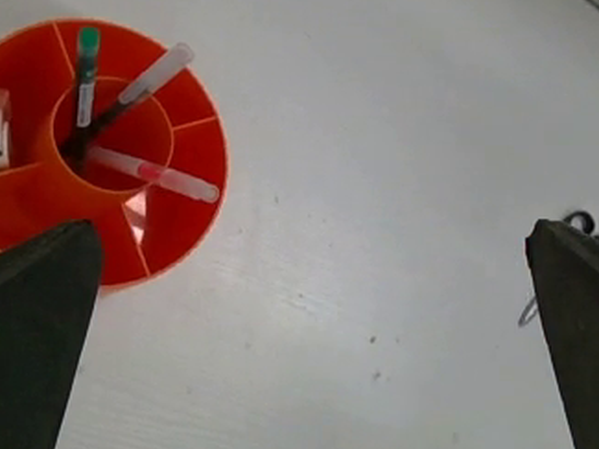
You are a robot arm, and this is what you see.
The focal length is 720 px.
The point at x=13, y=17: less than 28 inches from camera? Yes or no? Yes.
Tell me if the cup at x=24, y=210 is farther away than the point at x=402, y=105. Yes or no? No.
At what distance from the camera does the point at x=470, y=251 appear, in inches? About 25 inches.
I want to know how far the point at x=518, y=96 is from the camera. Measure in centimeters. About 71 centimeters.
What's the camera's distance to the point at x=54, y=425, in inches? About 5 inches.
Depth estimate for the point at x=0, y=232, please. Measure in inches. About 14 inches.
